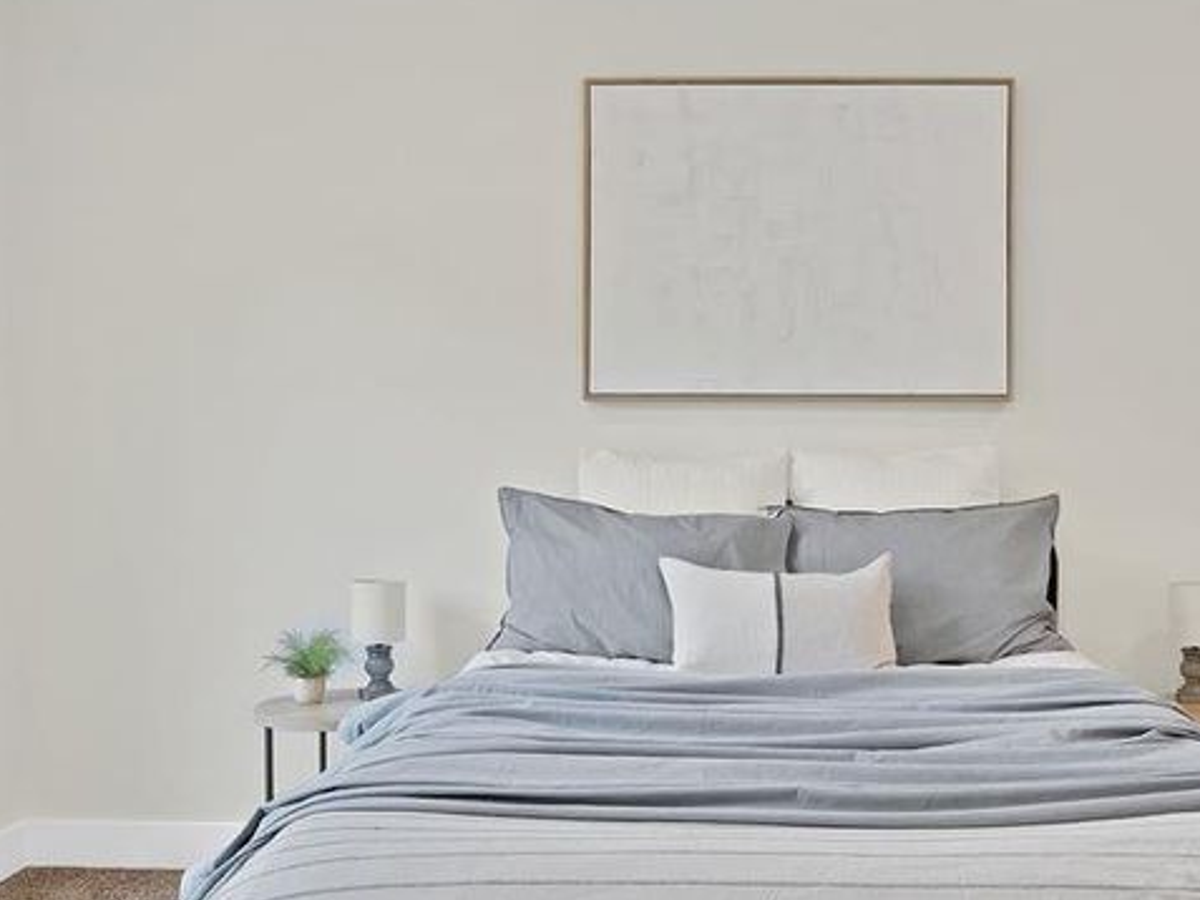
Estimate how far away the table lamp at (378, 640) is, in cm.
362.3
